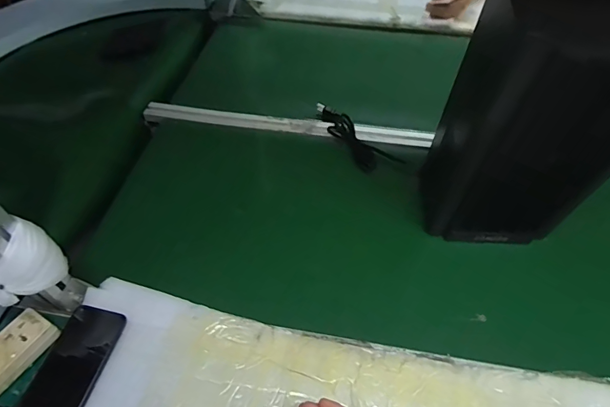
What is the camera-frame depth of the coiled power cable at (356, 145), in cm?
78.4
